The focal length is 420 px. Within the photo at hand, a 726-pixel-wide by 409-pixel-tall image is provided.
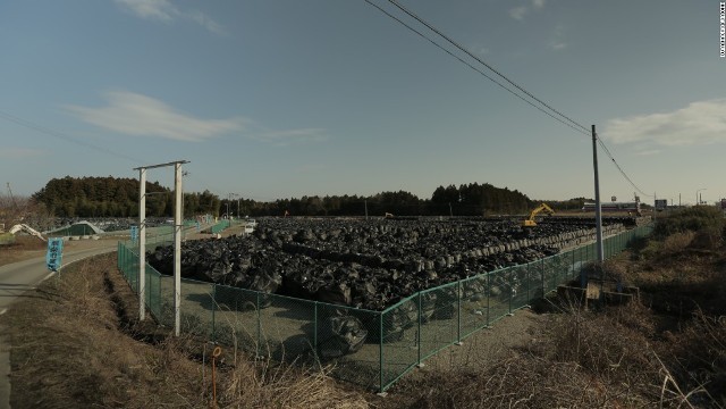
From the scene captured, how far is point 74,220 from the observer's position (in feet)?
247

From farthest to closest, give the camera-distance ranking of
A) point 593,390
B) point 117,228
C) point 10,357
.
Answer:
1. point 117,228
2. point 10,357
3. point 593,390

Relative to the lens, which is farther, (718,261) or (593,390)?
(718,261)

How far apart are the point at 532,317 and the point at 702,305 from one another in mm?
6845

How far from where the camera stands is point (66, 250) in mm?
31016

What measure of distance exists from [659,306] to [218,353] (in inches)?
662

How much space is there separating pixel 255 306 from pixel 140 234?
4312mm

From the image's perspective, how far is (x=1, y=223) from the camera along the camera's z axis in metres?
37.1

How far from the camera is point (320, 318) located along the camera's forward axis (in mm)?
9789

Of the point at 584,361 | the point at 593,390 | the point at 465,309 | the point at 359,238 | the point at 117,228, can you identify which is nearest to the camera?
the point at 593,390

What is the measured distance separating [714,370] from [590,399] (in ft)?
15.1

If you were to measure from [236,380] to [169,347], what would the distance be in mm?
4069

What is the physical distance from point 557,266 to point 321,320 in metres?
12.6

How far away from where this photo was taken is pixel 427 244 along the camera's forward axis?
28.5 meters

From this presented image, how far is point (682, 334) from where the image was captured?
10.4m

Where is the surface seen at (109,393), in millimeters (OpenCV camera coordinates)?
(-4038, 3008, 6645)

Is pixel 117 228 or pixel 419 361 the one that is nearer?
pixel 419 361

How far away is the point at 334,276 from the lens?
50.9 feet

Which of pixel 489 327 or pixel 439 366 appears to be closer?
pixel 439 366

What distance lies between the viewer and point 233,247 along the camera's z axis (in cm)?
2605

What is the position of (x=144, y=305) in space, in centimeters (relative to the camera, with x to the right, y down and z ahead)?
(-684, 315, 1308)

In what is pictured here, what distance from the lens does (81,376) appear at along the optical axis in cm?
746

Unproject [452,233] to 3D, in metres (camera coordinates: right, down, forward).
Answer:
(8.70, 2.83, 40.75)
